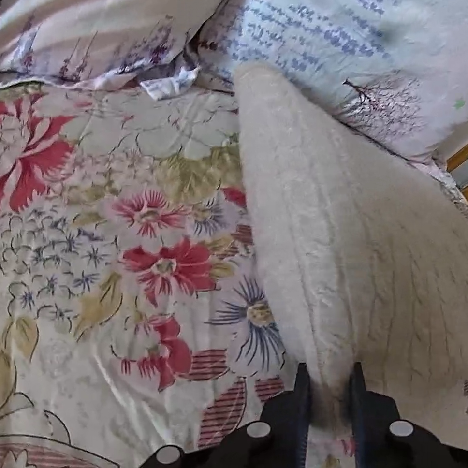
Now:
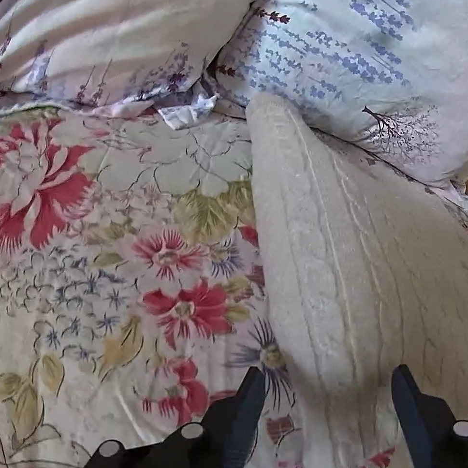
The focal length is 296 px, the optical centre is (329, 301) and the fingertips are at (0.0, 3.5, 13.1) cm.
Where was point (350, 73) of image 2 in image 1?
[331, 46]
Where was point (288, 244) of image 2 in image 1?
[279, 195]
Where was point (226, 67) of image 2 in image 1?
[208, 42]
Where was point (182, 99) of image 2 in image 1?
[164, 72]
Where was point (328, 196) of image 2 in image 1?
[320, 148]
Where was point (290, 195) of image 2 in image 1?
[282, 147]
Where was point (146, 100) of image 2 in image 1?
[129, 73]
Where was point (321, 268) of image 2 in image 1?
[314, 216]
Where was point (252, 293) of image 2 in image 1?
[237, 251]
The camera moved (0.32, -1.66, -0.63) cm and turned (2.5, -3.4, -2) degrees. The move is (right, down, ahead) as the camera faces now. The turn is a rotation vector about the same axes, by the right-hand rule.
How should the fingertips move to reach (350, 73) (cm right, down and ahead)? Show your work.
Same point in image 1: (331, 46)
Lens distortion: too large to triangulate
Depth by eye ≈ 21.6 cm
Right of the camera ≈ 1.9 cm
Down from the camera ≈ -21.3 cm
Offset = (right, down, depth) - fingertips = (1.9, -21.3, 21.6) - (0.0, 3.5, 13.1) = (1.9, -24.8, 8.5) cm
Is that point where the fingertips would close? no
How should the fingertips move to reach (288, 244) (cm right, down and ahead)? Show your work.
Same point in image 1: (279, 195)
Lens distortion: too large to triangulate
Depth by eye ≈ 14.4 cm
Right of the camera = (x - centre x) × depth / focal length = (288 - 329) × 14.4 / 296 = -2.0 cm
Down from the camera = (y - centre y) × depth / focal length = (244 - 301) × 14.4 / 296 = -2.8 cm
Offset = (right, down, depth) - fingertips = (-2.0, -2.8, 14.4) - (0.0, 3.5, 13.1) = (-2.0, -6.3, 1.3) cm
Is that point where the fingertips would close? no
